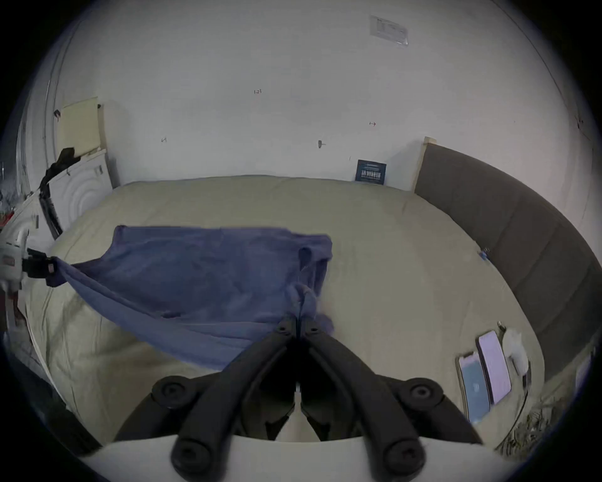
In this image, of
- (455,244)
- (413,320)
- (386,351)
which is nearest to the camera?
(386,351)

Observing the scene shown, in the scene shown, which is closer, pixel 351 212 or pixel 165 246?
pixel 165 246

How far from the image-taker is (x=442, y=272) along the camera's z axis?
1.111 feet

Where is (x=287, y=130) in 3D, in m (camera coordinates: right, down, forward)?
(-0.072, -0.573, 0.803)

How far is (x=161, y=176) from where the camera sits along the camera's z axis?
35.93 inches

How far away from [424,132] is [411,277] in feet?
3.103

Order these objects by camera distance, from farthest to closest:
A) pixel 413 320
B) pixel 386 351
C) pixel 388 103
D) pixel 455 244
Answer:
1. pixel 388 103
2. pixel 455 244
3. pixel 413 320
4. pixel 386 351

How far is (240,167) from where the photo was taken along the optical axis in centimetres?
91.4

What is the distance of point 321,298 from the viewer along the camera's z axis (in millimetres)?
292

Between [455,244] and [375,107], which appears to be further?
[375,107]

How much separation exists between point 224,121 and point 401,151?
0.992 metres

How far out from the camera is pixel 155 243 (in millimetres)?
289

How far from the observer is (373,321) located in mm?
258

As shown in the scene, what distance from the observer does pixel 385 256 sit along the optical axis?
0.388 metres

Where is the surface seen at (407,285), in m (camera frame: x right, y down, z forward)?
(0.219, 0.089, 0.317)

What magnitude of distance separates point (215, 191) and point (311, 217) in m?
0.423

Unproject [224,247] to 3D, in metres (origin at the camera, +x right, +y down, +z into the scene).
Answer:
(-0.135, 0.010, 0.293)

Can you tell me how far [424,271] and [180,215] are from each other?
69.8cm

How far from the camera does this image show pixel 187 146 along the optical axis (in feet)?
2.685

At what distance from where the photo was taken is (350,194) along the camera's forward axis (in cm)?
71.0

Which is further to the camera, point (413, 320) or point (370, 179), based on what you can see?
point (370, 179)

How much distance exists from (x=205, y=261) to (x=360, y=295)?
0.273 metres

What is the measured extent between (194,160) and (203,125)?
0.217 meters
